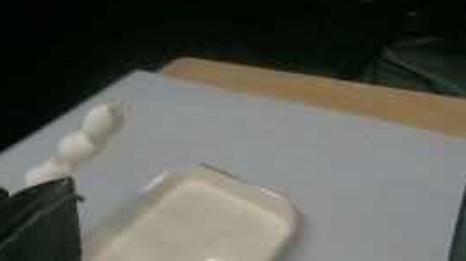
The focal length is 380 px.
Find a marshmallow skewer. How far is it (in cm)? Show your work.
Pixel: (77, 144)
Edges: (68, 133), (91, 157)
Apparent size = sqrt((91 - 68)^2 + (157 - 133)^2) = 33 px
Physical size ≈ 2.1 cm
Depth = focal length * physical size / apparent size = 380 * 2.1 / 33 = 24.2 cm
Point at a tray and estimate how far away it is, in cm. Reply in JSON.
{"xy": [267, 202], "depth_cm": 32.2}
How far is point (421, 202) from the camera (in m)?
0.296
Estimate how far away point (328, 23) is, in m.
1.644
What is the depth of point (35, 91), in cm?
102.0
